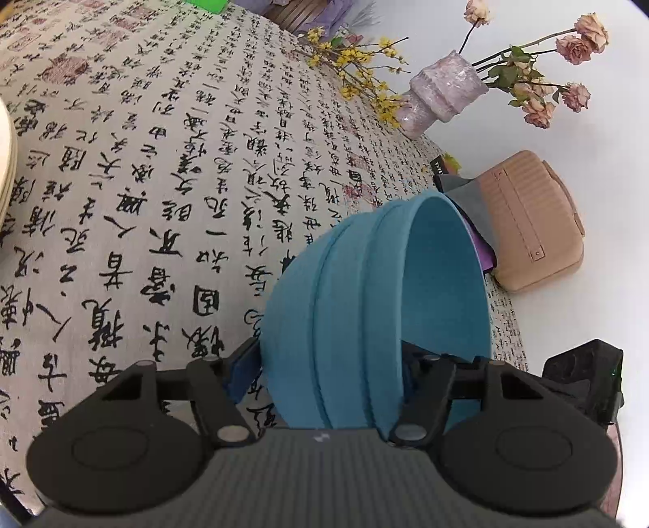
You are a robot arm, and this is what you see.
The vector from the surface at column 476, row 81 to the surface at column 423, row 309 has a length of 59.0 cm.
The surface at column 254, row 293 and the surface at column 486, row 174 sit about 69.8 cm from each other.
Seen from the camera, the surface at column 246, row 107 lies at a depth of 29.5 cm.
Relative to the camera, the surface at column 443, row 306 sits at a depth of 21.3 cm.
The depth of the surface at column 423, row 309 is 21.9 cm.
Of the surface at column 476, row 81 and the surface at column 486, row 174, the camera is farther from the surface at column 486, row 174.
